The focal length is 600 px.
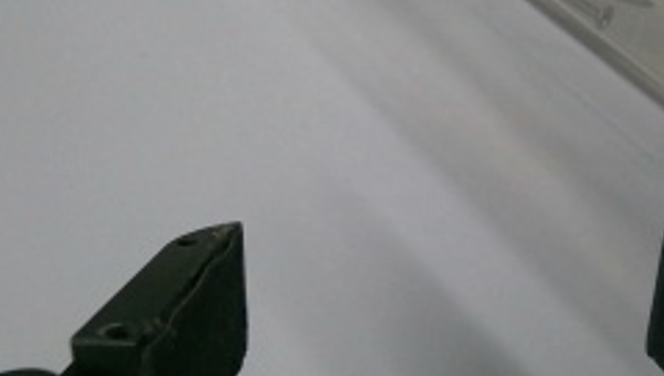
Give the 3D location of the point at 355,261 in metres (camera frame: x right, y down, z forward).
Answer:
(0.007, 0.021, 0.174)

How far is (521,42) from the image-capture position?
19.2cm

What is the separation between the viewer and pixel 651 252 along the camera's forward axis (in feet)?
0.487

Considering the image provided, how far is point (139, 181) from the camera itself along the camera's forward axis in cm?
21.4

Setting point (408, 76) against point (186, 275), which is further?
point (408, 76)

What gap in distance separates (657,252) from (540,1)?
0.308 ft

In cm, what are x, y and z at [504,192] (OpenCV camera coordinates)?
(5.0, 0.1, 16.9)

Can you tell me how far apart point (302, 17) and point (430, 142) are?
0.076m

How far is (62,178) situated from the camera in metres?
0.225

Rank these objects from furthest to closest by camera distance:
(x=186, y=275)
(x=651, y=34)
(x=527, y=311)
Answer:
(x=651, y=34) > (x=527, y=311) > (x=186, y=275)

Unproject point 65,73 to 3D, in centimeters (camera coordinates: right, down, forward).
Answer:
(-10.5, -4.5, 25.2)

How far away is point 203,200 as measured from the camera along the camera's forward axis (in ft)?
0.660

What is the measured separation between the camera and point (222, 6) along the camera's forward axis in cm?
24.3

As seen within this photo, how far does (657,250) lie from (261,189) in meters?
0.118

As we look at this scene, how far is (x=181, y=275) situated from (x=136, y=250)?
12.6 centimetres

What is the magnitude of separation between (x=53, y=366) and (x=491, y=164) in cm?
14.6

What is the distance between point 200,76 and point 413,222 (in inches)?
4.08

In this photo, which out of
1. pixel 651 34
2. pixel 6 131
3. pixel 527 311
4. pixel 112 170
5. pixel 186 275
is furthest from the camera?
pixel 6 131

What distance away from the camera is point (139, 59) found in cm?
24.3

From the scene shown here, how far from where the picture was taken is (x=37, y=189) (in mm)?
227

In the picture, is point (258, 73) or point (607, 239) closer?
point (607, 239)

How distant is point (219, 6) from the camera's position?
243 mm

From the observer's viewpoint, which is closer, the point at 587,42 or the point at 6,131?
the point at 587,42
